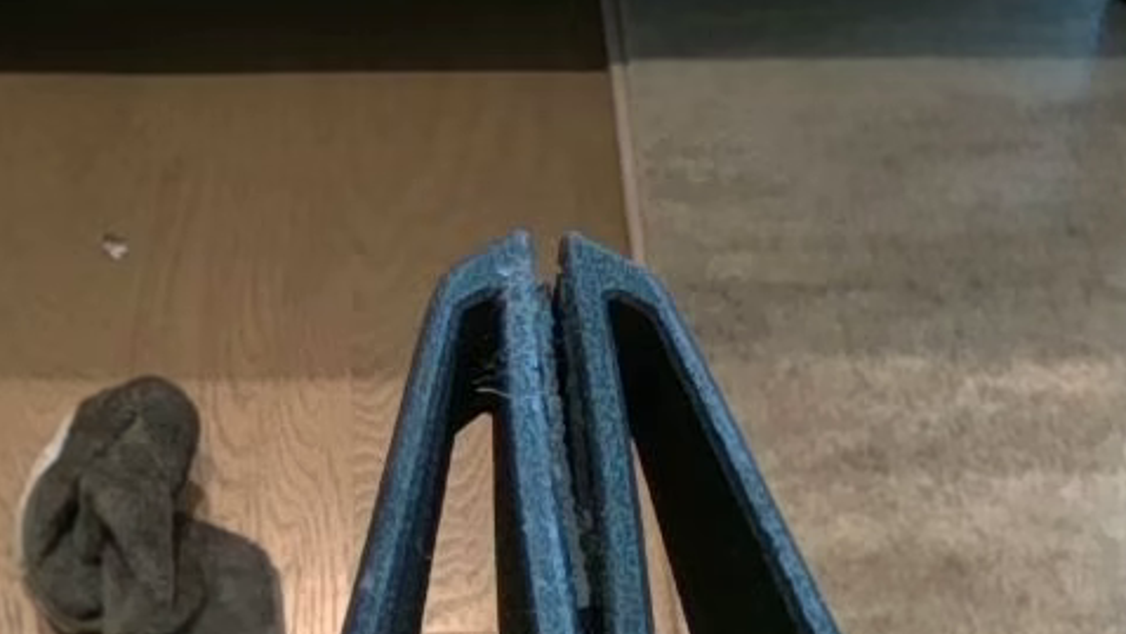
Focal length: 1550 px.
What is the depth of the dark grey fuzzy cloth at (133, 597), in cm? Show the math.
Real size ≈ 10.0 cm
Edges: (59, 633), (248, 542)
Apparent size = √((248 - 59)² + (633 - 542)²) = 210 px
Distance from the camera = focal length · real size / apparent size = 1550 · 10.0 / 210 = 73.8 cm
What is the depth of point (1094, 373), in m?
0.819
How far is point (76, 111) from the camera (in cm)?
90.3
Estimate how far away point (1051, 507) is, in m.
0.780
